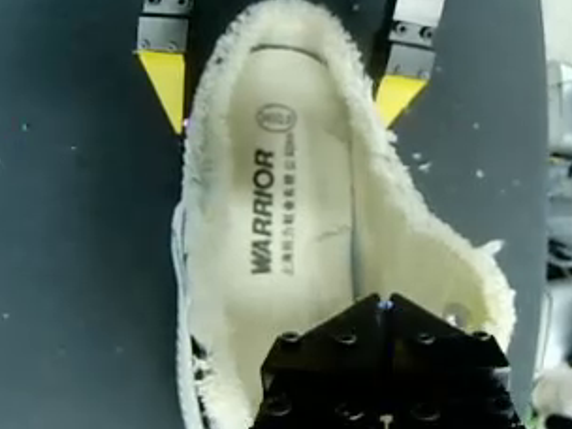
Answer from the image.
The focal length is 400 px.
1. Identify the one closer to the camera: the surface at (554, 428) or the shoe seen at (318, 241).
the shoe seen at (318, 241)
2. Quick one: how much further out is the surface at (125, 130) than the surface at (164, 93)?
around 2.6cm
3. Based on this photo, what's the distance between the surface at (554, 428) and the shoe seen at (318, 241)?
around 148.6cm
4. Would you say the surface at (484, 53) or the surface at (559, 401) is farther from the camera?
the surface at (559, 401)
